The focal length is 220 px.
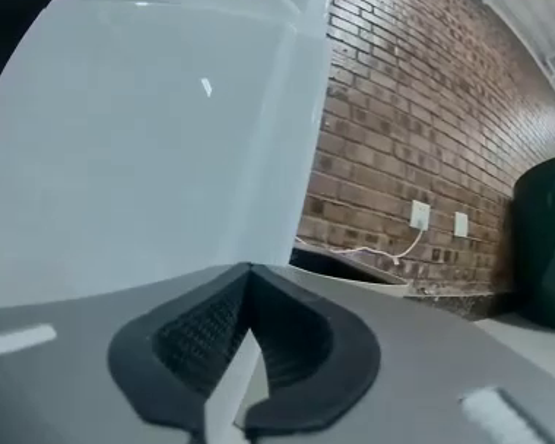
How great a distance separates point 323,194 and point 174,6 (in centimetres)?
53.1

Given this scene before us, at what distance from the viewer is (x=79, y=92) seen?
10.4 cm

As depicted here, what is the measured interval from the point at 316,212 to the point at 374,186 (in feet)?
0.676

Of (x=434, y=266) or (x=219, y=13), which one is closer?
(x=219, y=13)

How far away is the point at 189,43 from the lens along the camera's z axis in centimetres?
12.0

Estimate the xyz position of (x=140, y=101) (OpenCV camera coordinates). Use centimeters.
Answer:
(-9.6, -8.0, 12.1)

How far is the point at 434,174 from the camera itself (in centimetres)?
70.5

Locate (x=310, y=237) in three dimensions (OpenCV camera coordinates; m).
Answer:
(0.085, 0.041, 0.589)

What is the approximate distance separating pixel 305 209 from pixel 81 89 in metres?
0.527

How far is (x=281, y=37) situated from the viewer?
5.62 inches

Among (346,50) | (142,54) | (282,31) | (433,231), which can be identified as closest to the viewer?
(142,54)

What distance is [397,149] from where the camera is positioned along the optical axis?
653 mm

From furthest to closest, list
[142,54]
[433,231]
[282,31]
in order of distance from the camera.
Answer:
[433,231]
[282,31]
[142,54]

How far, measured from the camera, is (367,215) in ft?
2.073

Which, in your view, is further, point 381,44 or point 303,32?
point 381,44

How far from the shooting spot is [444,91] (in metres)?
0.718

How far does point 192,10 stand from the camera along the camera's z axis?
117 mm

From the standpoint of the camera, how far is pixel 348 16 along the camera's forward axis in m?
0.574

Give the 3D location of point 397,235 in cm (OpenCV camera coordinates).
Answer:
(37.1, 5.6, 66.8)

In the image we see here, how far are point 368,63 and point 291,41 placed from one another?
0.671 metres

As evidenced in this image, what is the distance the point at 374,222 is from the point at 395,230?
8.4 centimetres

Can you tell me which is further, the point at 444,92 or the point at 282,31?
the point at 444,92

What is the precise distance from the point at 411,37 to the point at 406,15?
14.6 cm
